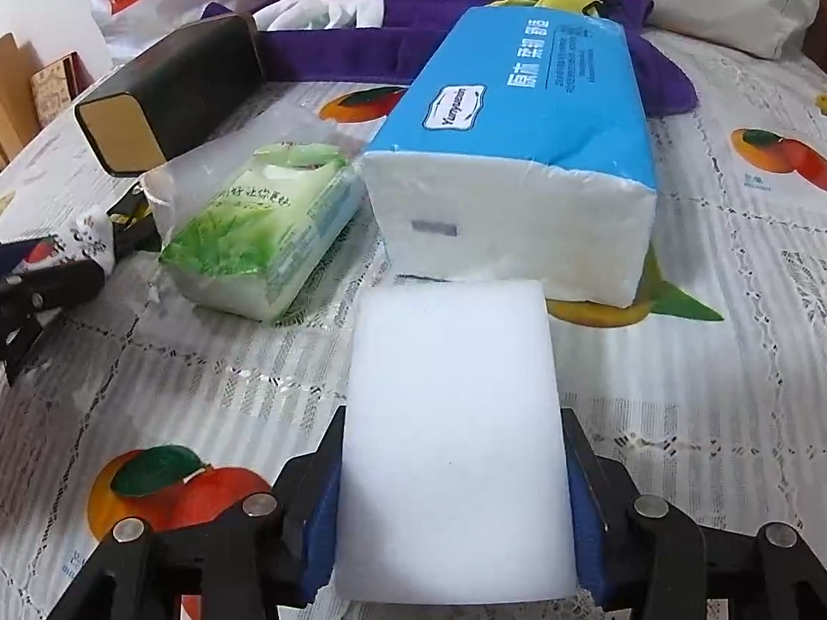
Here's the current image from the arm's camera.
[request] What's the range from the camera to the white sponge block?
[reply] Around 3 in.
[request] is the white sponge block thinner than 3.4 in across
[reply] yes
